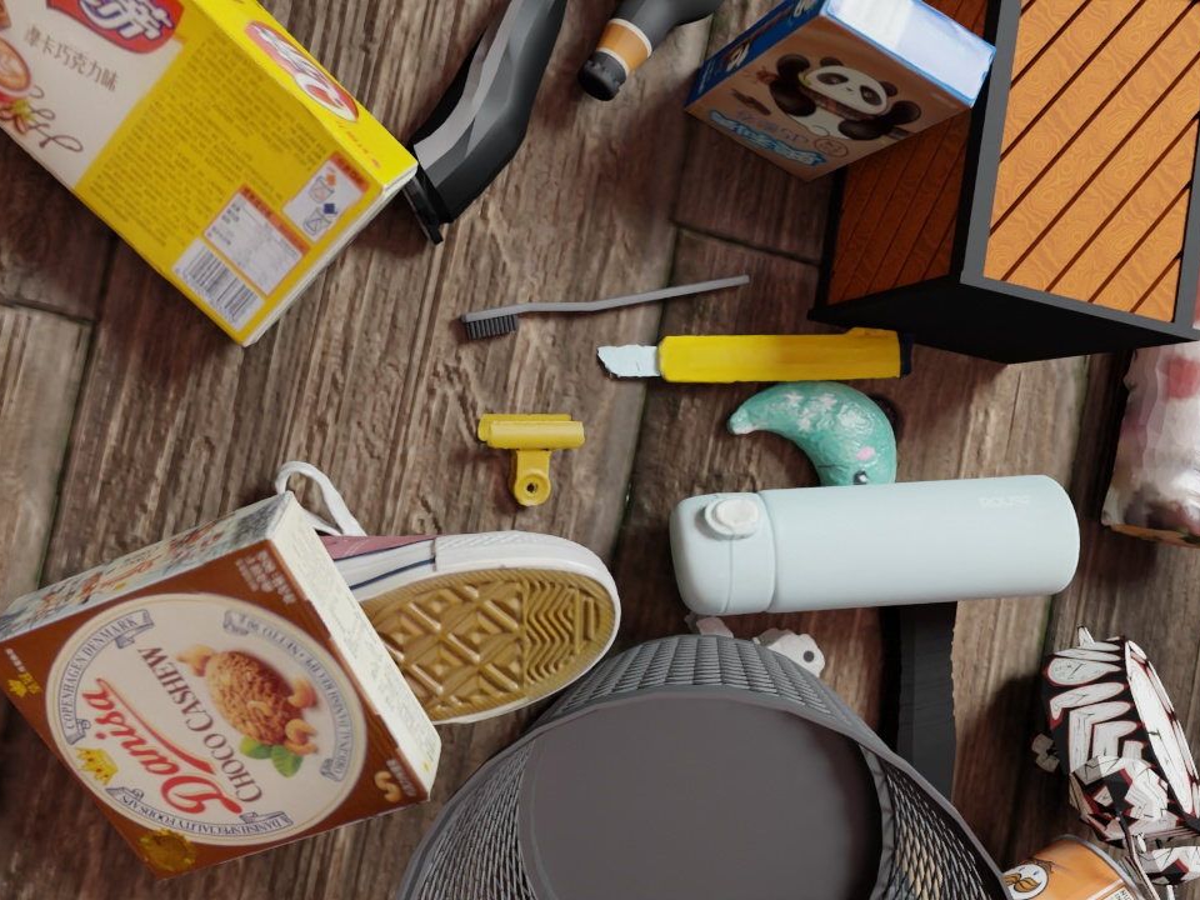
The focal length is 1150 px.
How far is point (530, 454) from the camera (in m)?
0.581
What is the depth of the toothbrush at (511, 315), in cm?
62.3
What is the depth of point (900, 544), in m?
0.578
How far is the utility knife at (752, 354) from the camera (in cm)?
63.4
